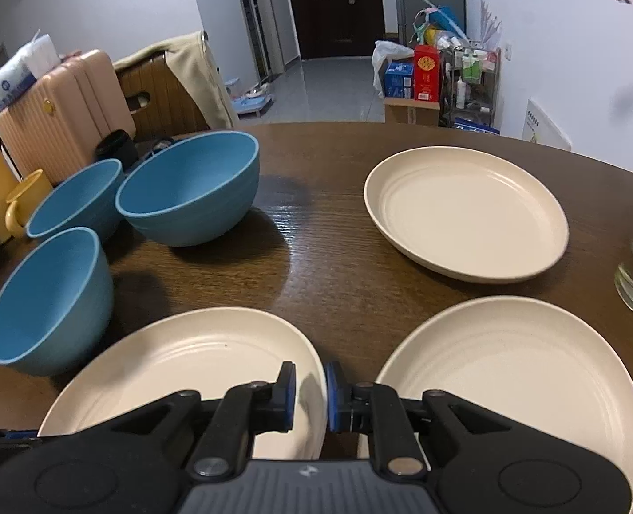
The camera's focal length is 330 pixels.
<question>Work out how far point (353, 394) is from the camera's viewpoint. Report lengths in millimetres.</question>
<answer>Approx. 98 mm.</answer>
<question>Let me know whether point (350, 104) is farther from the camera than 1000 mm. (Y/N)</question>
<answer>Y.</answer>
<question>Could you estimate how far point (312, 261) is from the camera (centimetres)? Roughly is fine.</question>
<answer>Approx. 29 cm.</answer>
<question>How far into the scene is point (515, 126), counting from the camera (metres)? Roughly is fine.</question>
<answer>Approx. 1.24 m.</answer>
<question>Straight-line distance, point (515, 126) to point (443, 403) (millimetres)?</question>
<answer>Approx. 1599 mm.</answer>
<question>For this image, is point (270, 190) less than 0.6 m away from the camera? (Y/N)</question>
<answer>Y.</answer>
